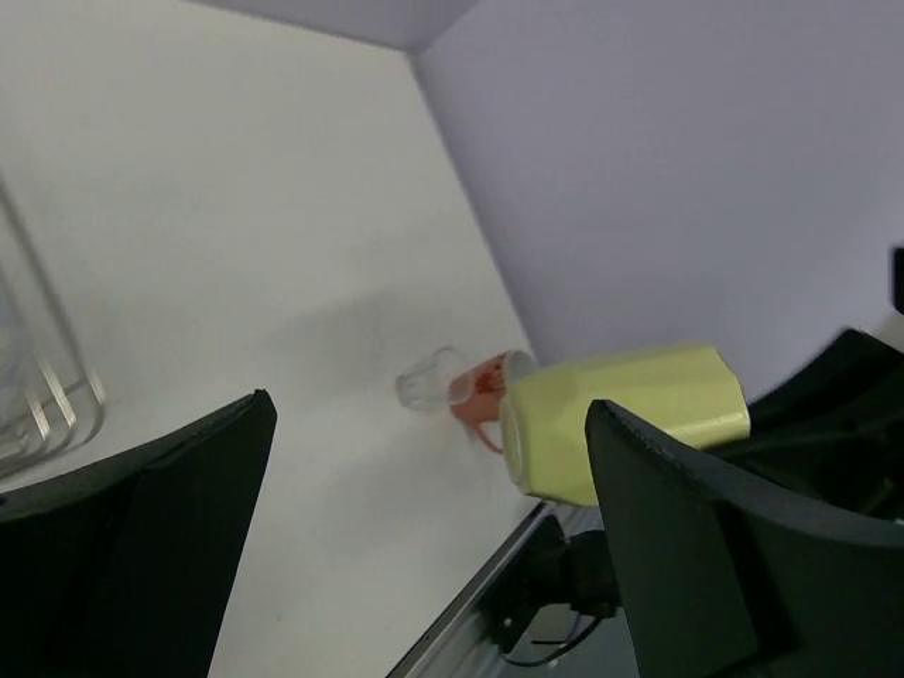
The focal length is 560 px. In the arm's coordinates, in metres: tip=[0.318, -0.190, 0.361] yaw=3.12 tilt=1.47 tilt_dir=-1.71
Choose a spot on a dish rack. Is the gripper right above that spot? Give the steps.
Dish rack: at (54, 413)
Where the gripper would land: (52, 551)
Error right in the picture ≈ -0.029 m
Error up in the picture ≈ 0.086 m
Picture right, in the arm's axes = (cos(yaw), sin(yaw)) = (cos(3.12), sin(3.12)) = (-1.000, 0.022)
Picture up, in the arm's axes = (-sin(yaw), cos(yaw)) = (-0.022, -1.000)
Move = error right * picture right + error up * picture up = -0.029 * (-1.000, 0.022) + 0.086 * (-0.022, -1.000) = (0.027, -0.087) m
Target = tip + move = (0.318, -0.190) + (0.027, -0.087) = (0.345, -0.277) m
Length of the move = sqrt(0.027^2 + (-0.087)^2) = 0.091 m
Lined up (within 0.02 m)? 0.091 >= 0.02, so no
